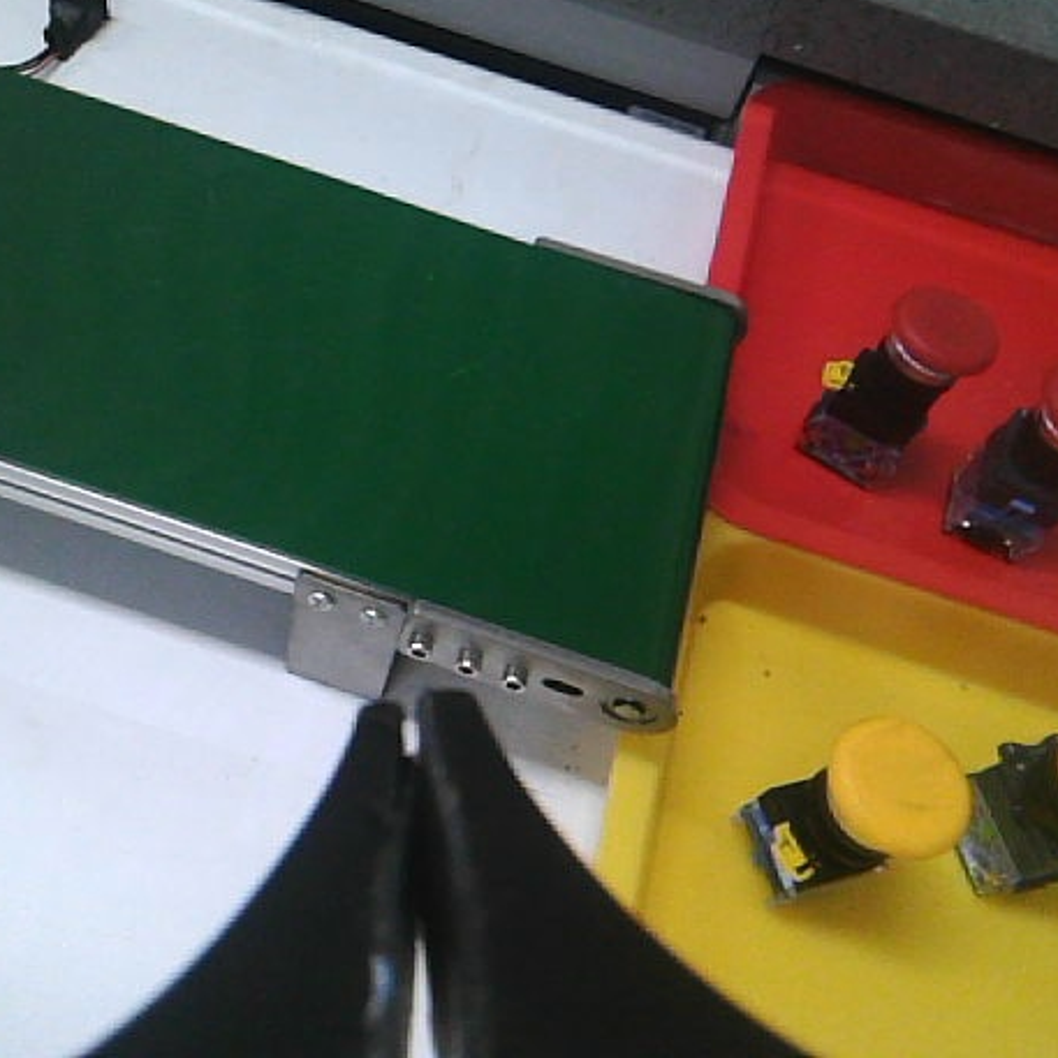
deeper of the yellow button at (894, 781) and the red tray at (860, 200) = the red tray
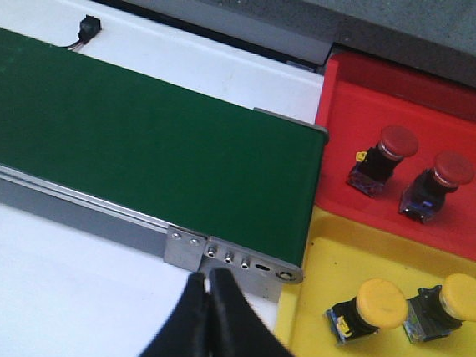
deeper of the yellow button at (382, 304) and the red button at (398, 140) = the red button
